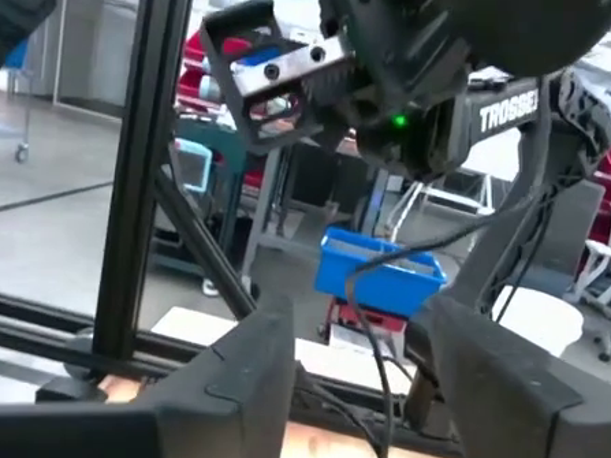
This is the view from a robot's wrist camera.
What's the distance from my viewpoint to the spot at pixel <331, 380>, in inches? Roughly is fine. About 21 inches
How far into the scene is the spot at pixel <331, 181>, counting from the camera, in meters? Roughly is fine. About 3.26 meters
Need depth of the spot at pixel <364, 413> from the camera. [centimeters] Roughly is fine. About 49 centimeters
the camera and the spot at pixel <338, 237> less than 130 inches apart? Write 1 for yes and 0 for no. 1
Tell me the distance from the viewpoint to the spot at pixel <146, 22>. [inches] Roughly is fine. About 16 inches
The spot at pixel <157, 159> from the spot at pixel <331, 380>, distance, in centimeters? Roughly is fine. About 32 centimeters
